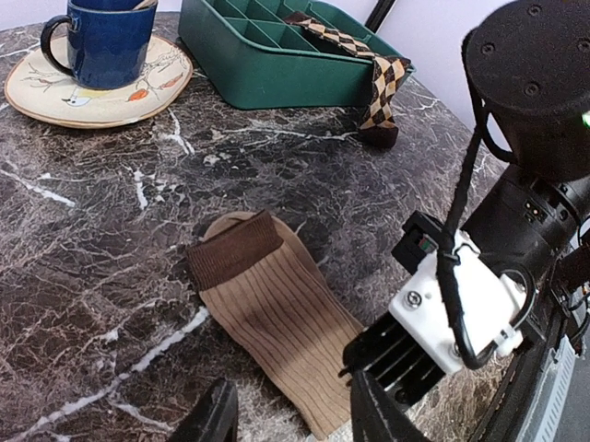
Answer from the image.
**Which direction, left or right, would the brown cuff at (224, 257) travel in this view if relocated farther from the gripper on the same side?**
Left.

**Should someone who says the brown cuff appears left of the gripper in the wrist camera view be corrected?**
No.

